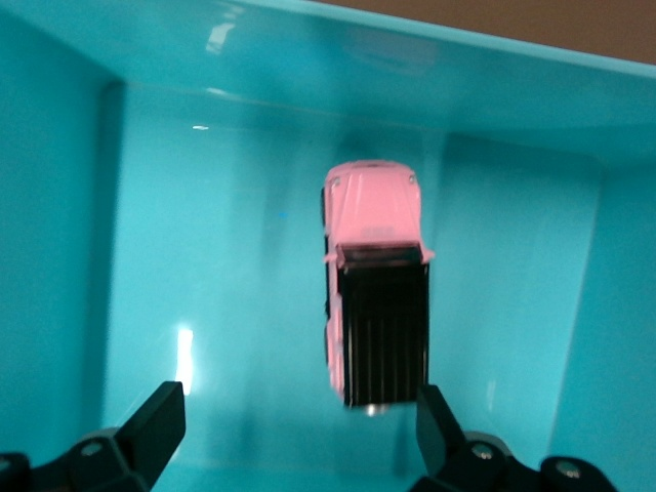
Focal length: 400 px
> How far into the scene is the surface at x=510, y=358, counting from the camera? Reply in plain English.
The camera is separated from the surface at x=510, y=358 by 24.9 centimeters.
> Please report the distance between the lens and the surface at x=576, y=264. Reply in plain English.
The distance from the camera to the surface at x=576, y=264 is 24.7 centimeters.
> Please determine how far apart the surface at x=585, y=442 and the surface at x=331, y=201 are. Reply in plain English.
The vector from the surface at x=585, y=442 to the surface at x=331, y=201 has a length of 20.5 centimeters.
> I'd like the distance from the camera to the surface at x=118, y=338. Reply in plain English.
The range from the camera to the surface at x=118, y=338 is 22.5 centimeters.
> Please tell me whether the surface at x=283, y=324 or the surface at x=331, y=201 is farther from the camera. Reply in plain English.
Of the surface at x=283, y=324 and the surface at x=331, y=201, the one farther from the camera is the surface at x=283, y=324.
